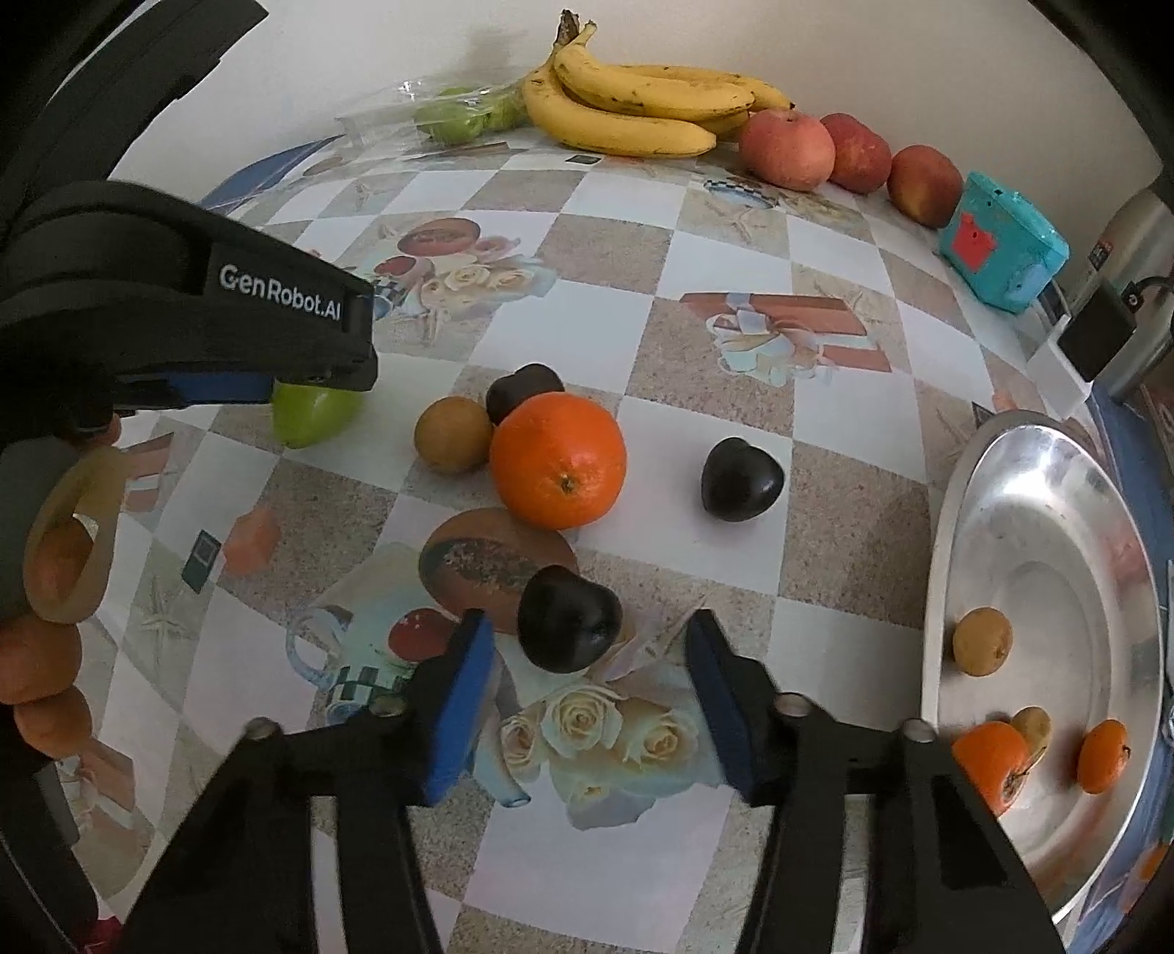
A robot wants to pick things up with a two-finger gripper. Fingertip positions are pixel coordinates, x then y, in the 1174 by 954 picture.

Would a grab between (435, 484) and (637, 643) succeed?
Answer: No

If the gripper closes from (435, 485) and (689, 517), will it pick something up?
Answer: Yes

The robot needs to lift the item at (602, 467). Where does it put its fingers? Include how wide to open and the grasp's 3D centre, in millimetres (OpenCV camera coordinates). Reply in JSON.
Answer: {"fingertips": [[466, 497], [656, 466]], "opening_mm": 61, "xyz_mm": [-7, -7, 140]}

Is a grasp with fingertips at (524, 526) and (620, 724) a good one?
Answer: No

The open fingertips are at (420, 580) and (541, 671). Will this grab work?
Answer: No

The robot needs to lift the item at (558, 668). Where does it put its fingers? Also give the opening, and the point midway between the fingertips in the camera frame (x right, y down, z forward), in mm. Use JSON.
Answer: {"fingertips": [[488, 660], [652, 591]], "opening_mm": 52, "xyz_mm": [-4, 35, 125]}

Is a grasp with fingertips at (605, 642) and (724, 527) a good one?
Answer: No

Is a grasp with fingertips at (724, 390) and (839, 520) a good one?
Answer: No

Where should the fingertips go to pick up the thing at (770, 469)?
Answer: [[669, 455], [792, 534]]

